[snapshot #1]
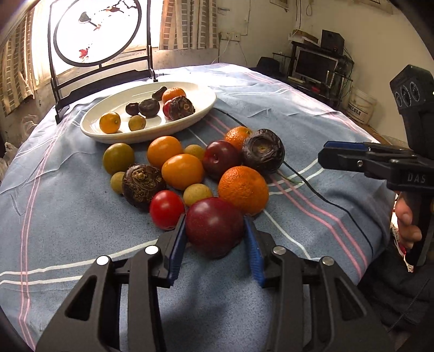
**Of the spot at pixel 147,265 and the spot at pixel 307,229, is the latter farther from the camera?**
yes

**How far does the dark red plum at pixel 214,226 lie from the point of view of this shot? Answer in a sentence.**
Measured from the camera, the dark red plum at pixel 214,226 is 96 millimeters away.

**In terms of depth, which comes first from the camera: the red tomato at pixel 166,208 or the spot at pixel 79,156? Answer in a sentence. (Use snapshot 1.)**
Weighing the red tomato at pixel 166,208 against the spot at pixel 79,156 for camera distance, the nearer is the red tomato at pixel 166,208.

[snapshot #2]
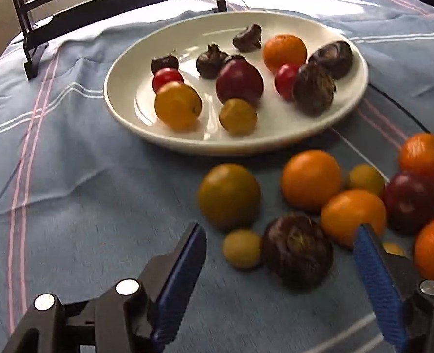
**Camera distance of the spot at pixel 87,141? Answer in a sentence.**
Seen from the camera, the spot at pixel 87,141 lies at a depth of 248 millimeters.

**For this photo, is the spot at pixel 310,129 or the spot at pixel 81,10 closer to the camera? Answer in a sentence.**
When the spot at pixel 310,129 and the spot at pixel 81,10 are compared by distance to the camera, the closer is the spot at pixel 310,129.

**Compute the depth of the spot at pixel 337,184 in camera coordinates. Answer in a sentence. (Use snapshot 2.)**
The distance between the lens and the spot at pixel 337,184 is 170 millimeters.

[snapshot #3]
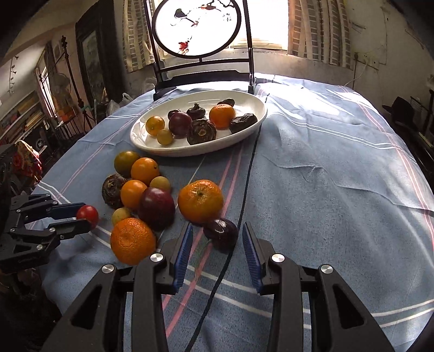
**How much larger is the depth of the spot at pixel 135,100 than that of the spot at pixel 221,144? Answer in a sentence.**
The distance from the camera to the spot at pixel 135,100 exceeds that to the spot at pixel 221,144 by 323 millimeters.

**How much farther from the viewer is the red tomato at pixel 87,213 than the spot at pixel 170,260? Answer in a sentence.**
The depth gap between the spot at pixel 170,260 and the farther red tomato at pixel 87,213 is 66 millimeters.

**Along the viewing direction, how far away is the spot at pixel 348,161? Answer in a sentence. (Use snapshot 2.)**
The distance from the camera to the spot at pixel 348,161 is 211 millimeters.

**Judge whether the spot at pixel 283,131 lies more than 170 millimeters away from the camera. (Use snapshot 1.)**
yes

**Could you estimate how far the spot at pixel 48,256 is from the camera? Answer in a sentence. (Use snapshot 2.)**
From where the picture was taken, the spot at pixel 48,256 is about 188 millimeters away.

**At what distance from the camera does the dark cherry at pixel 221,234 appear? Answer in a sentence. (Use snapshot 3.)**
The distance between the lens and the dark cherry at pixel 221,234 is 129 millimeters.

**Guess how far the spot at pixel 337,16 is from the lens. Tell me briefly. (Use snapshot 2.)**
The depth of the spot at pixel 337,16 is 420 millimeters.

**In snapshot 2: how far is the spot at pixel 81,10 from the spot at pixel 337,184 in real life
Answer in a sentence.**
The actual distance between the spot at pixel 337,184 and the spot at pixel 81,10 is close to 497 millimeters.

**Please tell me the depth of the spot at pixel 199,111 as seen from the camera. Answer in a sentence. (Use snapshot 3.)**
Along the camera's viewing axis, the spot at pixel 199,111 is 306 millimeters out.

